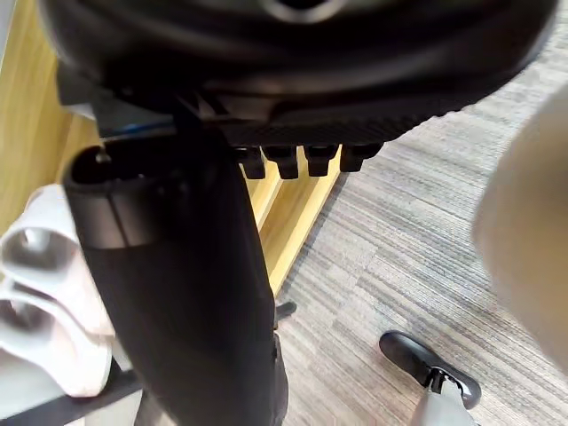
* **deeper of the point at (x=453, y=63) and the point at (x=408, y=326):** the point at (x=408, y=326)
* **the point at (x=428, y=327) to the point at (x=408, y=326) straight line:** 4 centimeters
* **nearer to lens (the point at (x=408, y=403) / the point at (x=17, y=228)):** the point at (x=17, y=228)
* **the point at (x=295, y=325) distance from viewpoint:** 67 centimeters
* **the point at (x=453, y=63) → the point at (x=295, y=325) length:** 70 centimeters
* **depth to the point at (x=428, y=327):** 54 centimeters
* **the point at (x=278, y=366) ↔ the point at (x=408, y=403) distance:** 63 centimeters
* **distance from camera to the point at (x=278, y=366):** 8 centimeters
